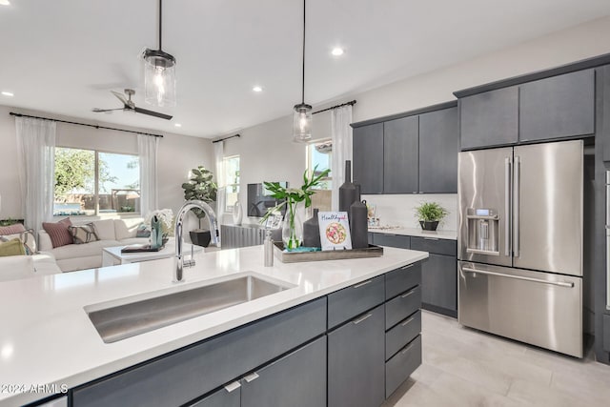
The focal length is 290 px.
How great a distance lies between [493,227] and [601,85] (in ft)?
4.28

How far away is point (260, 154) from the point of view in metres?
6.34

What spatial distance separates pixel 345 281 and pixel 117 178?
663 cm

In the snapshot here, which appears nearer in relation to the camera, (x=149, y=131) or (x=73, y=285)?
(x=73, y=285)

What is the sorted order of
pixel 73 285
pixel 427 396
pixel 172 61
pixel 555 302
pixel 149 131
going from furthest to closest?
pixel 149 131 > pixel 555 302 > pixel 427 396 > pixel 172 61 > pixel 73 285

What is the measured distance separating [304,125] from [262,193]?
3.90 metres

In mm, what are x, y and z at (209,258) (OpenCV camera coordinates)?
(-589, 340, 1804)

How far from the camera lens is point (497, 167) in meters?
2.62

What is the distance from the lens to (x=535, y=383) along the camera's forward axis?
2012mm

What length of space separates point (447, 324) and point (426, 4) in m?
2.94

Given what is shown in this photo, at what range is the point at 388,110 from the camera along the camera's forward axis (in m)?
4.11

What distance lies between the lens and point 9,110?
5.05 meters

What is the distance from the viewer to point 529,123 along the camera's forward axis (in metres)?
2.49

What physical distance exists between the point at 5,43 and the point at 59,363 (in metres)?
3.97

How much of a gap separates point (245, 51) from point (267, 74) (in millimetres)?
625

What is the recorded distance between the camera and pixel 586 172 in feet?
8.75

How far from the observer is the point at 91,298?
3.52ft

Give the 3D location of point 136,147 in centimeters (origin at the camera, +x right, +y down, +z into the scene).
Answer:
(-374, -125, 652)

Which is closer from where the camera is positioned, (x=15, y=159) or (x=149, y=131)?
(x=15, y=159)

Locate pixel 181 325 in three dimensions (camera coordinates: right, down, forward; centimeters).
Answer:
(-36, 36, 86)

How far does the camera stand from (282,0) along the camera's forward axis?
93.1 inches

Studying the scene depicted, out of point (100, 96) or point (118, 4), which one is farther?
point (100, 96)

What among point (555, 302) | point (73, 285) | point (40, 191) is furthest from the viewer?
point (40, 191)
